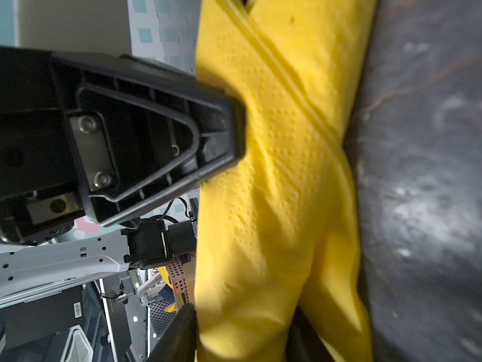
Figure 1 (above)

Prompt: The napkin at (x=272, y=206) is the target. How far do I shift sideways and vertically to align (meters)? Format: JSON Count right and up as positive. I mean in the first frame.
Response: {"right_m": 0.009, "up_m": 0.058}

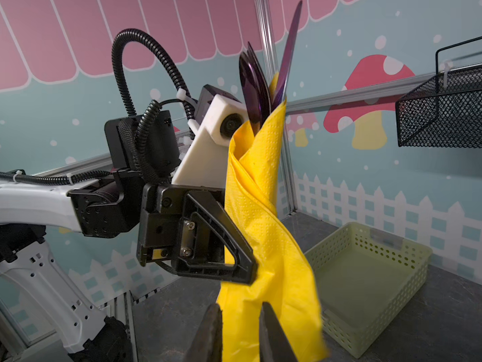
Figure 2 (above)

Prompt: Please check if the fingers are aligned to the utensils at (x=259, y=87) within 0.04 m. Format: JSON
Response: {"answer": false}

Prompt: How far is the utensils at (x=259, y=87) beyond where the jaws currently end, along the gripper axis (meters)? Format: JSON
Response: {"answer_m": 0.089}

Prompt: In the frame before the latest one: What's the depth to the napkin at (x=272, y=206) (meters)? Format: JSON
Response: {"answer_m": 0.057}

